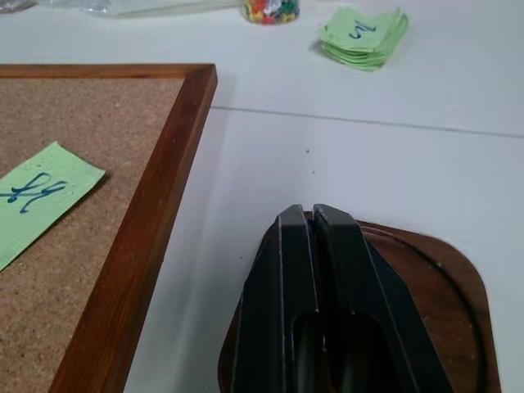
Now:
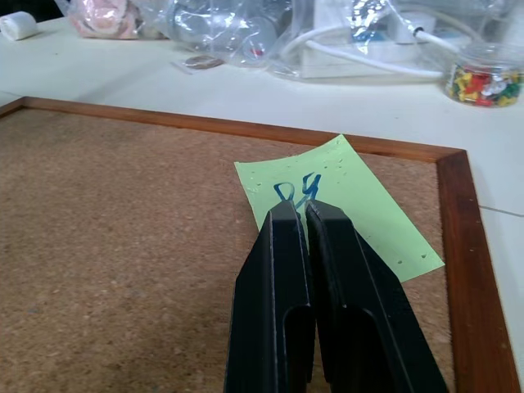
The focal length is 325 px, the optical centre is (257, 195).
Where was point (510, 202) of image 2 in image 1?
[238, 102]
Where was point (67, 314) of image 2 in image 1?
out of view
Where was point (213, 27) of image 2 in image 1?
out of view
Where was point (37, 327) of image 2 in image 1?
out of view
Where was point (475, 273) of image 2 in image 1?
[166, 158]
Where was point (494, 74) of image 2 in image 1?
out of view
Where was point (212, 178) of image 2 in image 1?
out of view
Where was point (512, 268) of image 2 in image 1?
[208, 151]
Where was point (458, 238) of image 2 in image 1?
[167, 135]
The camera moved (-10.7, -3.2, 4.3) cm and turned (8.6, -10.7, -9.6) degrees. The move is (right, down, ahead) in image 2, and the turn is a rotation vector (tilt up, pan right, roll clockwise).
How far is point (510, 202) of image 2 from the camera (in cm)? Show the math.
Match in image 1: (238, 102)
Lens distortion: small
With the camera's turn undone = (238, 102) rotated by (-8.6, 10.7, 9.6) degrees = (310, 155)
Shift in x = 310 − 510 = -200 px
Pixels from centre = 310 − 257 = 53 px
Depth = (focal length × move right − pixels from centre × move ahead) ÷ shift = (325 × (-10.7) − 53 × 4.3) ÷ (-200) = (-3477.5 − 227.9) ÷ (-200) = -3705.4 ÷ (-200) = 18.5 cm
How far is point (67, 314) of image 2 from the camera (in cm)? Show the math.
Match in image 1: out of view, so can't triangulate
Depth by eye ≈ 13.2 cm
